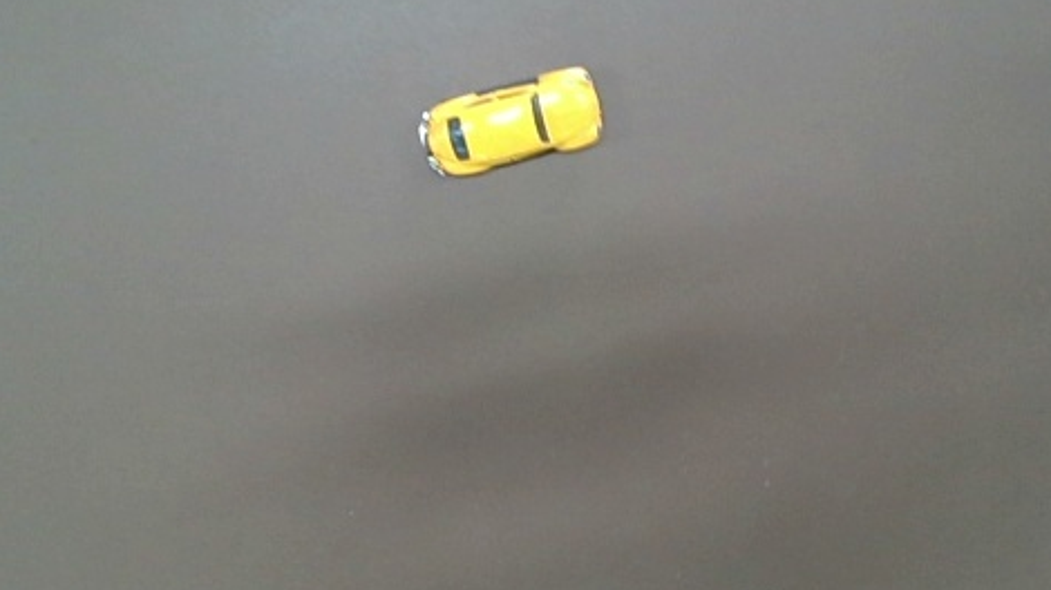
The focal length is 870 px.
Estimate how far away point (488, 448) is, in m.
0.589
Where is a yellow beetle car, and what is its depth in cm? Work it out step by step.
Pixel: (486, 130)
Edges: (423, 146), (597, 102)
Apparent span = sqrt((597 - 423)**2 + (146 - 102)**2) = 179 px
Actual span ~ 10.8 cm
Depth = focal length * actual span / apparent span = 870 * 10.8 / 179 = 52.5 cm
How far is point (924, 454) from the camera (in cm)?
60.4
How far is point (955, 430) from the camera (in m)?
0.601
